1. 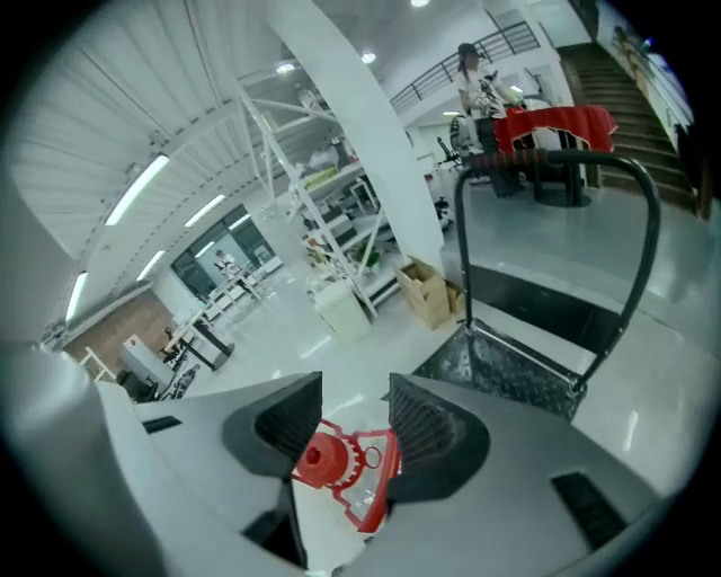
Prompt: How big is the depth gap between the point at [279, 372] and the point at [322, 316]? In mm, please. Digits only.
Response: 260

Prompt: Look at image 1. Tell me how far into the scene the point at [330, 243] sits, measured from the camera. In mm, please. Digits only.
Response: 1083

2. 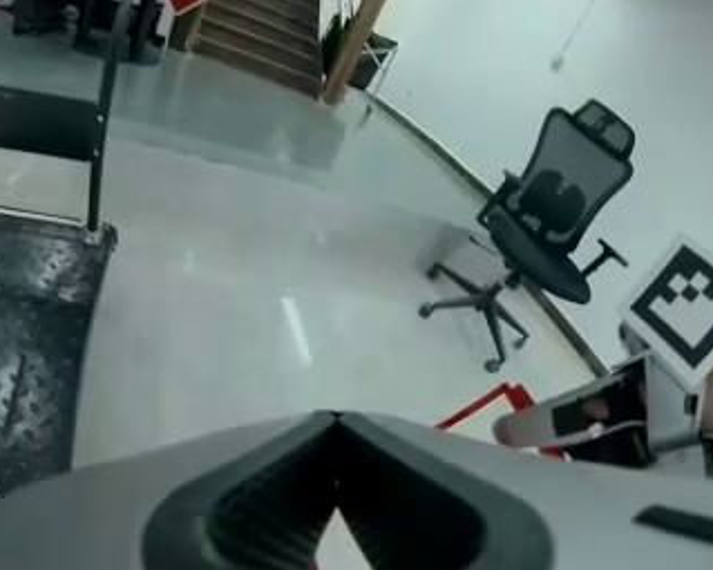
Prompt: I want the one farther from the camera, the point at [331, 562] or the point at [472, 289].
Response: point at [472, 289]

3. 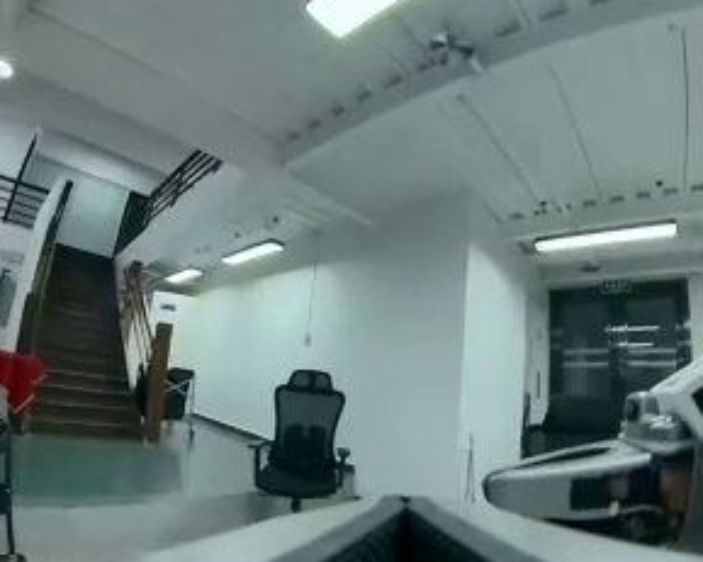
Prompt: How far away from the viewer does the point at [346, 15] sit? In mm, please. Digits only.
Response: 1303

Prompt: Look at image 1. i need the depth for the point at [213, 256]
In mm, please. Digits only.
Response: 4805

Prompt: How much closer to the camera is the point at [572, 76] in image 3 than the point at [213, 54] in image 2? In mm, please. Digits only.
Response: 519

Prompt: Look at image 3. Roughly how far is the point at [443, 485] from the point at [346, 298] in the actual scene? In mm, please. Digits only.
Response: 2073

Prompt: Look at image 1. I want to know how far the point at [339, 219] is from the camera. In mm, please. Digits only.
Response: 1185

